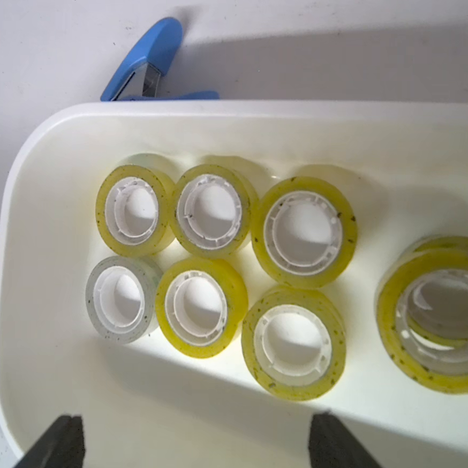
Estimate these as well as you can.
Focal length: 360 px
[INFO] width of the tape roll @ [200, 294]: 49 millimeters
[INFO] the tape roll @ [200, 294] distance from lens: 206 millimeters
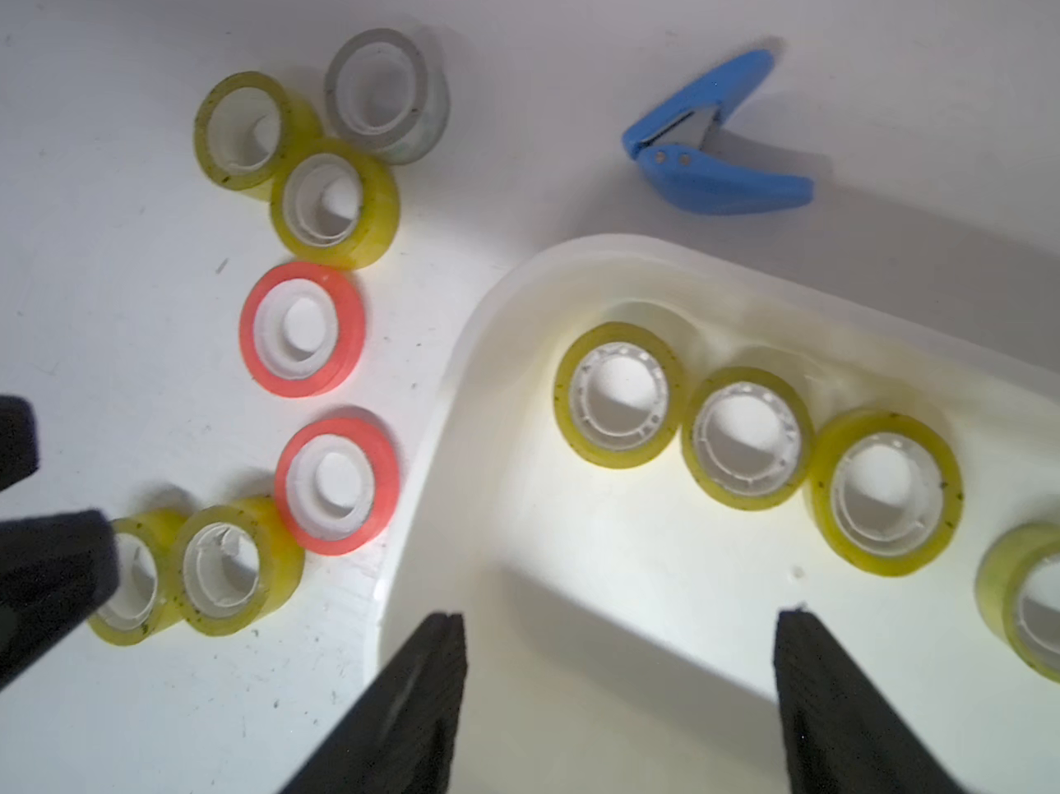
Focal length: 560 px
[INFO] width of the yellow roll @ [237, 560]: 51 millimeters
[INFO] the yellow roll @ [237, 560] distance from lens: 237 millimeters
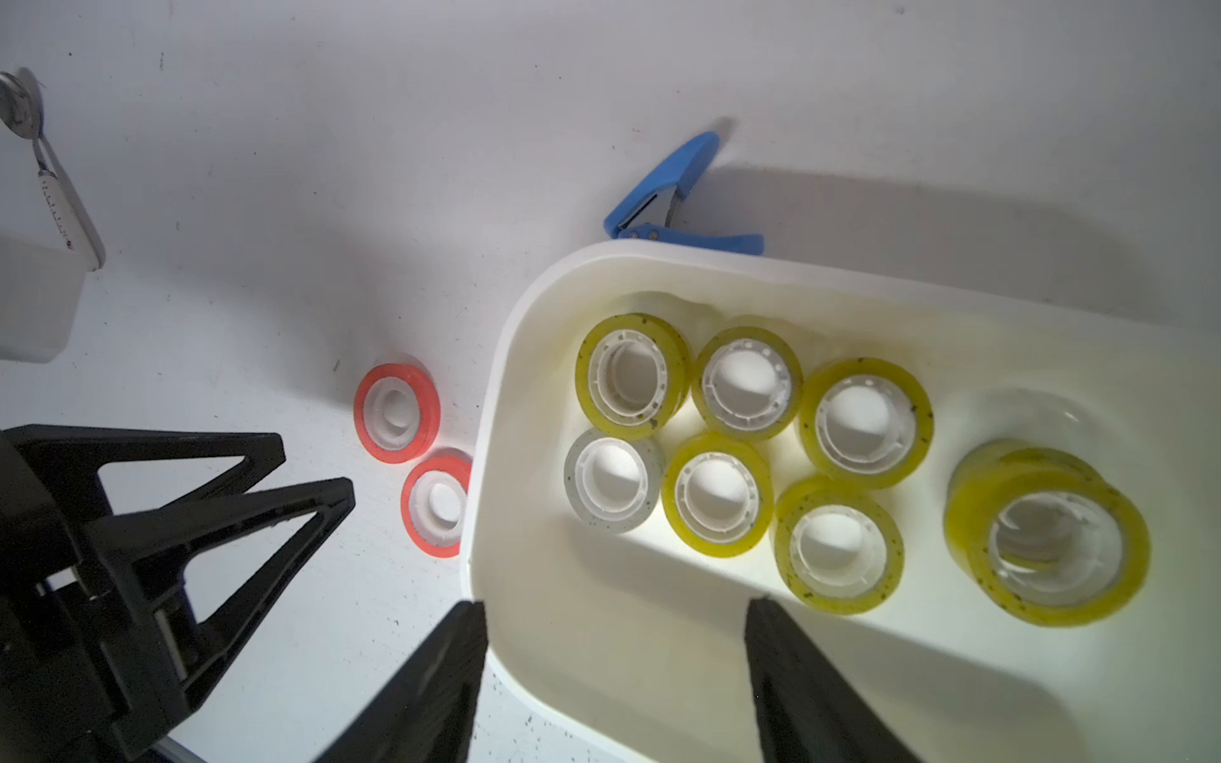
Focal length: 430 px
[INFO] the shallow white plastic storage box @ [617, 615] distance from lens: 211 millimeters
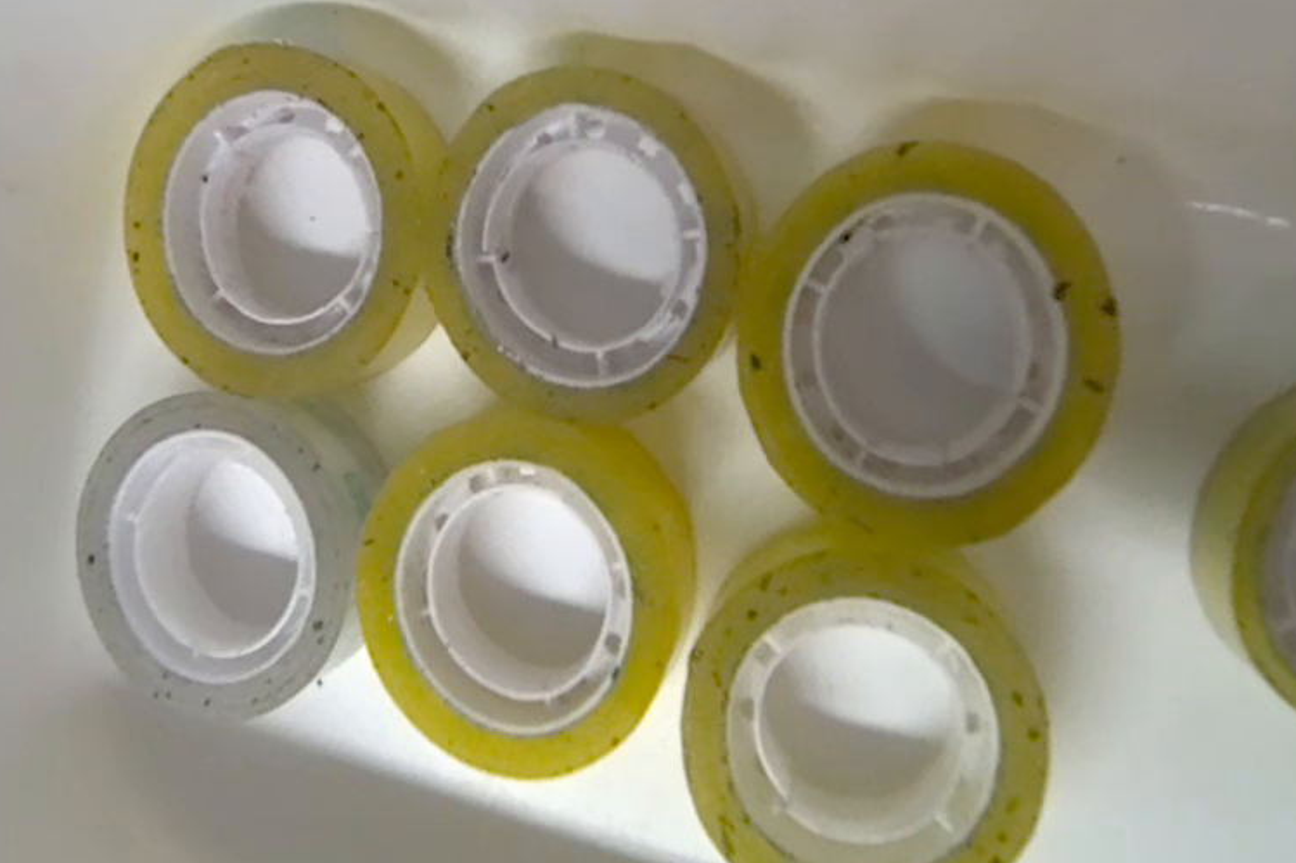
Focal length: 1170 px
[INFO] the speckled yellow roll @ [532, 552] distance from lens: 180 millimeters
